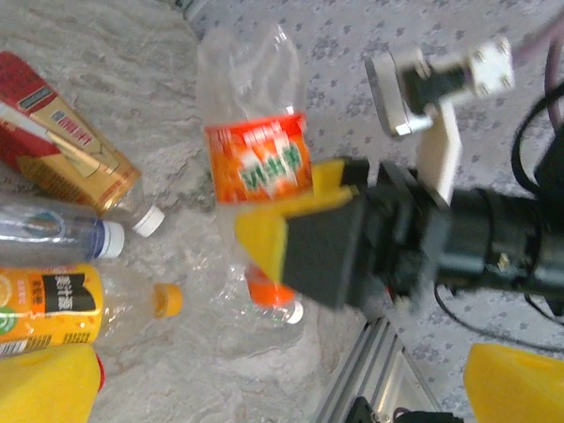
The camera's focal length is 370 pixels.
[request] Sorting the orange label at (257,155) and the orange-juice bottle at (45,305) by pixel row counted from the top, smallest first, which ends up first in the list: the orange label at (257,155) or the orange-juice bottle at (45,305)?
[reply] the orange label
[request] If a robot sorting these two by position mixed up its rule and ordered them right-to-left instead of left-to-right, which comes first, the orange label at (257,155) or the red-and-gold bottle at (54,141)?
[reply] the orange label
[request] If this photo is mirrored horizontally, which side of the orange-juice bottle at (45,305) will the orange label at (257,155) be on, right or left?
[reply] left
[request] Imagine wiping the image blank with a sideways stroke beginning at the left border. Does the red-and-gold bottle at (54,141) vanish ahead of the centre point?
[reply] yes
[request] If this photo were flipped upside down, would the orange-juice bottle at (45,305) appear below the orange label at (257,155)?
[reply] no
[request] Does dragging the orange-juice bottle at (45,305) leftward take it away from the middle of the image?
[reply] yes
